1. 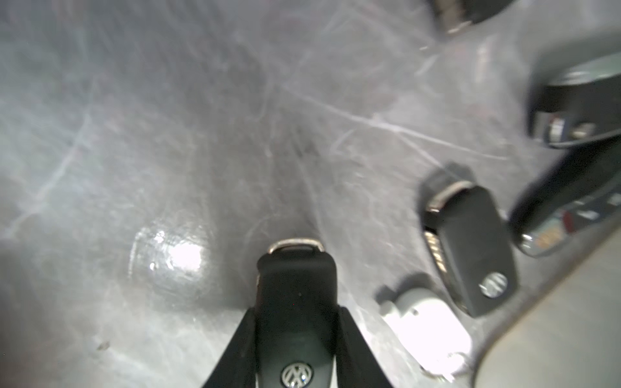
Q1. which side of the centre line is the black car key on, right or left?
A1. Right

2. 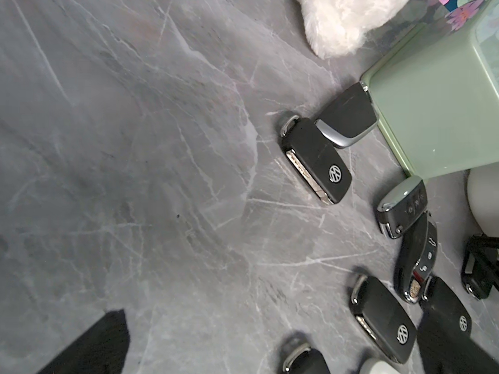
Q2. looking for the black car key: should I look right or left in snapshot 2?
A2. Right

